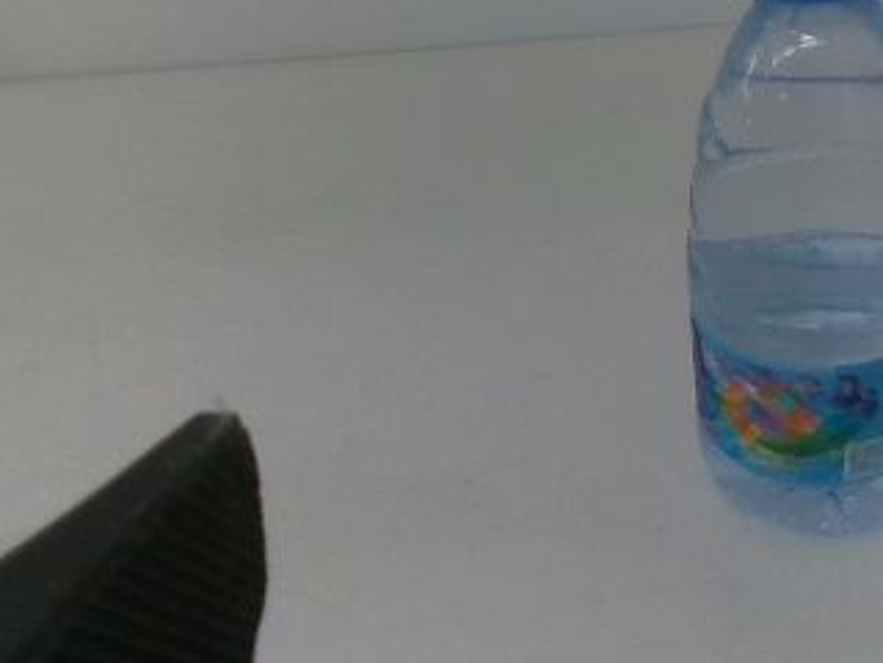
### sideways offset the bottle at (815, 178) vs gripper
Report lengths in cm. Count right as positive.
4.7

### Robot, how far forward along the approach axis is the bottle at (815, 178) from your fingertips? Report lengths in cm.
16.2

